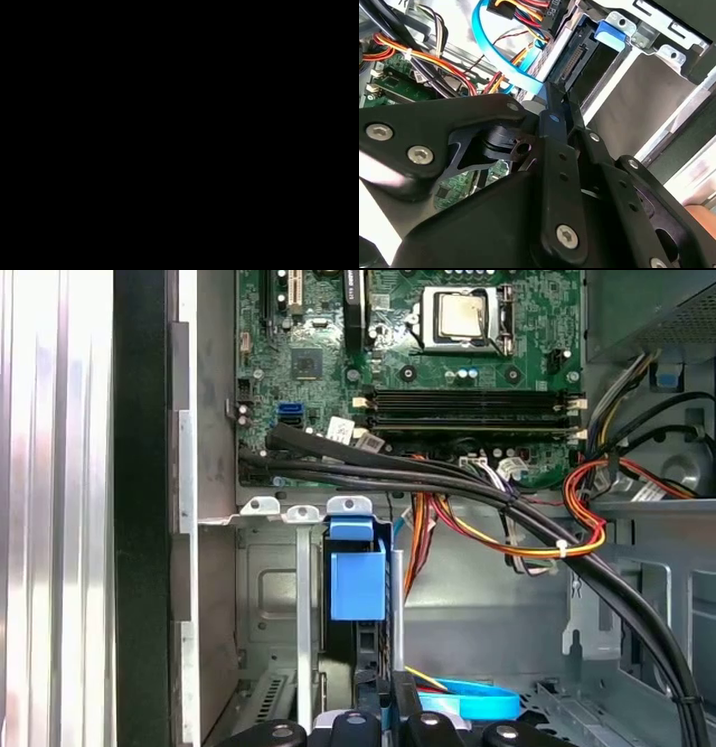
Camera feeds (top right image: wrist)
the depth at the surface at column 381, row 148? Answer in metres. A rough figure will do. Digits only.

0.07

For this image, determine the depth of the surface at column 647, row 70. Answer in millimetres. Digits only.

249

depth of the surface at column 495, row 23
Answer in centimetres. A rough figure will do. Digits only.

29

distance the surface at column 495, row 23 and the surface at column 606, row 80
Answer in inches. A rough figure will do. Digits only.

7

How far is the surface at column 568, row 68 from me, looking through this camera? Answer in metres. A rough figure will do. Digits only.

0.16

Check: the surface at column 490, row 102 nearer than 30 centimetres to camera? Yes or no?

Yes.

